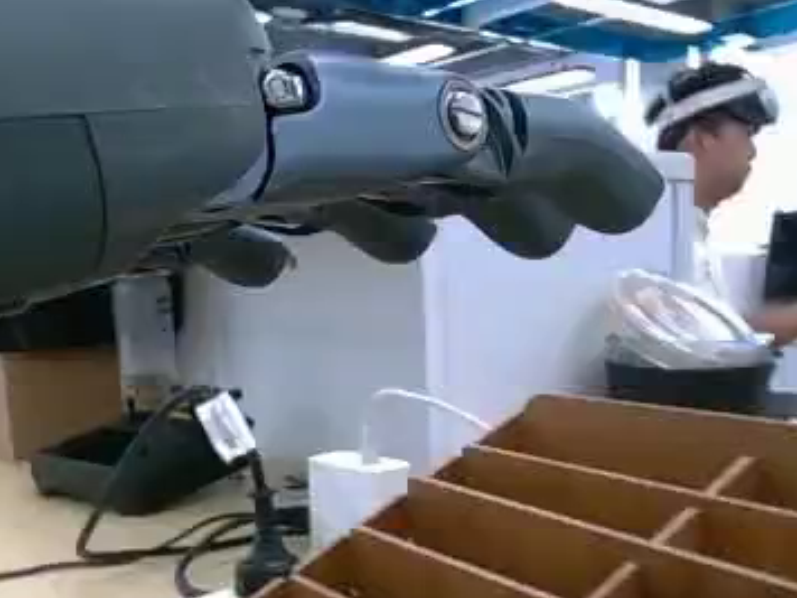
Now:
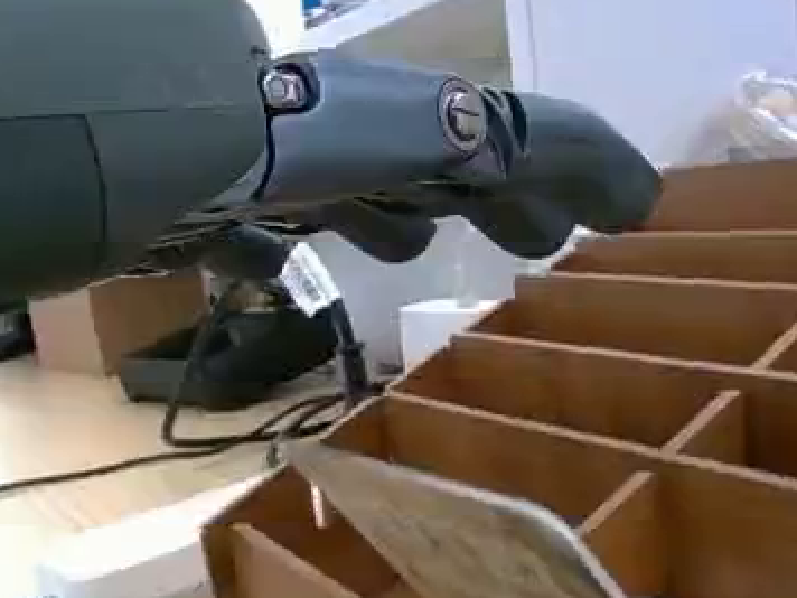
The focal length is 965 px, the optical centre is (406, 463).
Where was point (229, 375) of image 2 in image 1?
[143, 483]
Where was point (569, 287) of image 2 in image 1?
[450, 496]
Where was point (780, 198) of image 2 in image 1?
[625, 439]
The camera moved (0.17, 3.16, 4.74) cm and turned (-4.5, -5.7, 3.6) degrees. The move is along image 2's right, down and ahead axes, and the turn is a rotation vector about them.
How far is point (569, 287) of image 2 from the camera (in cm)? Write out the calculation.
In image 1: (450, 496)
Lens distortion: small
Corrected for the turn = (450, 496) rotated by (4.5, 5.7, -3.6) degrees = (547, 414)
Shift in y = 414 − 287 = 127 px
Pixels from centre = 414 − 463 = -49 px
Depth = (focal length × move down − pixels from centre × move ahead) / shift = (965 × 3.16 − (-49) × 4.74) / 127 = (3049.4 − (-232.26)) / 127 = 3281.66 / 127 = 25.8 cm
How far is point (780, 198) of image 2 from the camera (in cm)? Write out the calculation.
In image 1: (625, 439)
Lens distortion: small
Corrected for the turn = (625, 439) rotated by (4.5, 5.7, -3.6) degrees = (726, 344)
Shift in y = 344 − 198 = 146 px
Pixels from centre = 344 − 463 = -119 px
Depth = (focal length × move down − pixels from centre × move ahead) / shift = (965 × 3.16 − (-119) × 4.74) / 146 = (3049.4 − (-564.06)) / 146 = 3613.46 / 146 = 24.7 cm
